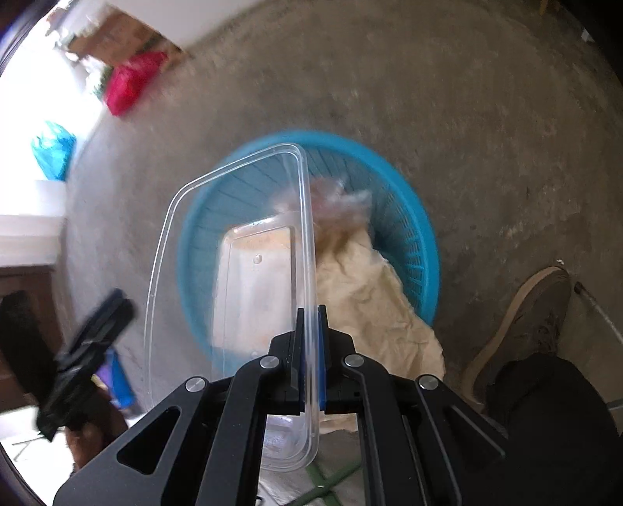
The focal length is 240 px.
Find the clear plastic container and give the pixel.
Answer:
(233, 288)

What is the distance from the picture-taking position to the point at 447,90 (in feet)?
1.042

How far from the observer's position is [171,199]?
0.528 meters

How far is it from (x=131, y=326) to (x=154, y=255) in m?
0.303

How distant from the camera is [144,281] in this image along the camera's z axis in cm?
58.2

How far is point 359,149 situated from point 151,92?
3.111 ft

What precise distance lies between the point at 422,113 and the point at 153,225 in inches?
27.29

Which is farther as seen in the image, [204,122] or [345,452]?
[204,122]

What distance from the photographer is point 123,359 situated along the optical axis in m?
0.673

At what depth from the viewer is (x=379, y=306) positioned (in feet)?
0.463

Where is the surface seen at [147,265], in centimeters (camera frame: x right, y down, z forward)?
(-46.5, 2.6, 57.3)

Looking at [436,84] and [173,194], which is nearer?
[436,84]

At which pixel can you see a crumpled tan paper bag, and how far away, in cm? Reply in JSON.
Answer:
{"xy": [373, 295], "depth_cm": 14.3}

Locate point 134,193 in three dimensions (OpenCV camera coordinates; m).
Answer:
(-0.560, -0.202, 0.598)

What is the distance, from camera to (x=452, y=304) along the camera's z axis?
0.338 m

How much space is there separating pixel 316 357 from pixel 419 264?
11.3cm

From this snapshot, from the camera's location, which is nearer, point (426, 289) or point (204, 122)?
point (426, 289)

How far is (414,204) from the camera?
156mm

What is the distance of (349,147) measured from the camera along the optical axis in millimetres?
170
